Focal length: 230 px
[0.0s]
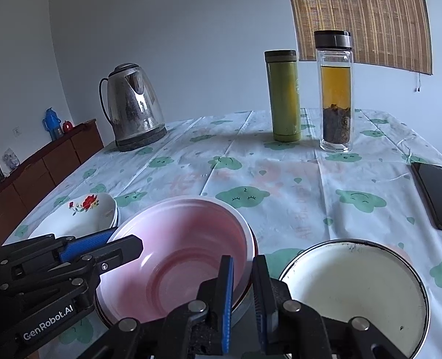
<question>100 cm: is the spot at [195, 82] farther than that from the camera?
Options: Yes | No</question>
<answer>Yes</answer>
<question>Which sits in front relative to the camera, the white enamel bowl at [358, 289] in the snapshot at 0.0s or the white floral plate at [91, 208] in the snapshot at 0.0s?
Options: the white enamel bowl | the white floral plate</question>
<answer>the white enamel bowl</answer>
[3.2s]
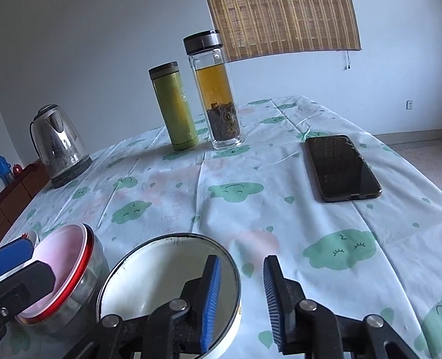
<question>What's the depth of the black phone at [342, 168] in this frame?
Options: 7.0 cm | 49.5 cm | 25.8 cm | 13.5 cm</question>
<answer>25.8 cm</answer>
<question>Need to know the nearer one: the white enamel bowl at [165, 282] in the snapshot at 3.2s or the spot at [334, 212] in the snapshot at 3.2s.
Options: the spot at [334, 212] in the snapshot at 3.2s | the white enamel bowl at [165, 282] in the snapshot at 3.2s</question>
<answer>the white enamel bowl at [165, 282] in the snapshot at 3.2s</answer>
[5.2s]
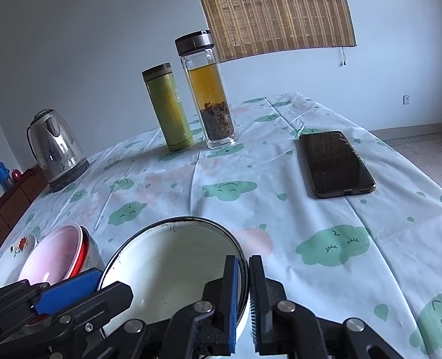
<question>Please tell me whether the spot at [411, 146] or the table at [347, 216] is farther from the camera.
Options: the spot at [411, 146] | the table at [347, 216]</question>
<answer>the spot at [411, 146]</answer>
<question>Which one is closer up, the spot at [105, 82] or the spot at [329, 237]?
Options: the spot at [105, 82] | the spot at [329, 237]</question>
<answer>the spot at [329, 237]</answer>
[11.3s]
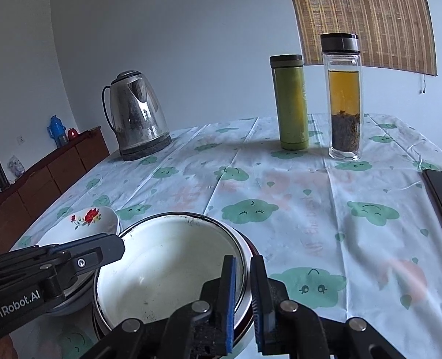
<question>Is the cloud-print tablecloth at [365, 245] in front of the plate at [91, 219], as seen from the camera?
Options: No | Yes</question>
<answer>Yes</answer>
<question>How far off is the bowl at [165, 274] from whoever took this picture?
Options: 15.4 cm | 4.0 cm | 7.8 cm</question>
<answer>15.4 cm</answer>
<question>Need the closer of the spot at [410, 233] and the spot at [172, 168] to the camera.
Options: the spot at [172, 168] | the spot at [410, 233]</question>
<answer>the spot at [410, 233]</answer>
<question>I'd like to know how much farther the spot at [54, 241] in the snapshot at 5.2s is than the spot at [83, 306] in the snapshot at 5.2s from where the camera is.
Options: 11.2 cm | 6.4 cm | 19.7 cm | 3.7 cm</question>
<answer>11.2 cm</answer>
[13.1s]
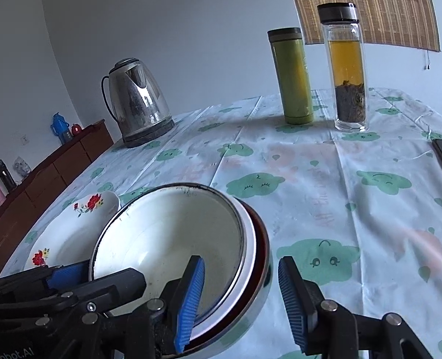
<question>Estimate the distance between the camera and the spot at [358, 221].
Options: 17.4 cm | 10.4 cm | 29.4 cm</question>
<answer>17.4 cm</answer>
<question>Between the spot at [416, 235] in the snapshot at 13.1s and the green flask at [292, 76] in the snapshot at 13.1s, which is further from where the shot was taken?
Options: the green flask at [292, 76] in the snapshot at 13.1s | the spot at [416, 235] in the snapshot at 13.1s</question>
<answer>the green flask at [292, 76] in the snapshot at 13.1s</answer>
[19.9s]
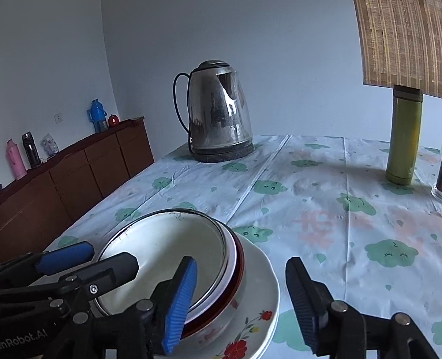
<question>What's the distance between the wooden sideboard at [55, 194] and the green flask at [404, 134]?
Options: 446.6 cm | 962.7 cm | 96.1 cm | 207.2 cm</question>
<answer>207.2 cm</answer>
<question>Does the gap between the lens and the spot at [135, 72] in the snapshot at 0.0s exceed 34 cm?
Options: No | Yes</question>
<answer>Yes</answer>
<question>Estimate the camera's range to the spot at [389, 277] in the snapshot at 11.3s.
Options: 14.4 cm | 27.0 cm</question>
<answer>14.4 cm</answer>
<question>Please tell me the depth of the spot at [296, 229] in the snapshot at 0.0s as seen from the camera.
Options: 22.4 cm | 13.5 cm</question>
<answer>22.4 cm</answer>
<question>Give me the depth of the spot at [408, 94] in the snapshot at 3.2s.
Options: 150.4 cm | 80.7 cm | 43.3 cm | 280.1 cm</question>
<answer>150.4 cm</answer>
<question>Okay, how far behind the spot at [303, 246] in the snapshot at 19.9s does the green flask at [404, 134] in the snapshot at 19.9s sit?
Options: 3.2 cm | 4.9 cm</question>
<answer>4.9 cm</answer>
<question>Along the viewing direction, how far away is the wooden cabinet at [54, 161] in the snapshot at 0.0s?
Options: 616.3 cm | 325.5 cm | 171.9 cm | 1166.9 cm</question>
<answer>171.9 cm</answer>
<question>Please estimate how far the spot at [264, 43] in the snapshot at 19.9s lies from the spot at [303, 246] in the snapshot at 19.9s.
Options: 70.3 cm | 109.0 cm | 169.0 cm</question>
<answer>169.0 cm</answer>
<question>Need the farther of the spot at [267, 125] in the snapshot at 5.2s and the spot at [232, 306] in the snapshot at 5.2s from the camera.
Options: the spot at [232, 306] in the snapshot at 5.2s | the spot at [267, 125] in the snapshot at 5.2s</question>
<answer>the spot at [267, 125] in the snapshot at 5.2s</answer>
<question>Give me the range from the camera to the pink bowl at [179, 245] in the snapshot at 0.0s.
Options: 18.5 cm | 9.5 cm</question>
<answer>18.5 cm</answer>
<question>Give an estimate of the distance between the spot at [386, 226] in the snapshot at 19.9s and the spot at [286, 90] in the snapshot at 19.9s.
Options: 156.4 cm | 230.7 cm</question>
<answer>156.4 cm</answer>
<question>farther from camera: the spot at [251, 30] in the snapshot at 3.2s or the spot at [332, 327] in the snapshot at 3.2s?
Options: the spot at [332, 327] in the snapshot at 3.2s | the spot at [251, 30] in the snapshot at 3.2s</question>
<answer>the spot at [251, 30] in the snapshot at 3.2s</answer>
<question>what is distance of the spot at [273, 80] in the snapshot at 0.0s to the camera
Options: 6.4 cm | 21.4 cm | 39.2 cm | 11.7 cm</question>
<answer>39.2 cm</answer>
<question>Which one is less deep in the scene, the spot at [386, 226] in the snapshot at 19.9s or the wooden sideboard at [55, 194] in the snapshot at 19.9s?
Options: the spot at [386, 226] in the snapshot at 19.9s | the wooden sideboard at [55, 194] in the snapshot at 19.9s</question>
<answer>the spot at [386, 226] in the snapshot at 19.9s</answer>
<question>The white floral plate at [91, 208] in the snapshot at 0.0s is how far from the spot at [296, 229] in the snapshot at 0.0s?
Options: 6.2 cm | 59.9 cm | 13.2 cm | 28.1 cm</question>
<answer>28.1 cm</answer>
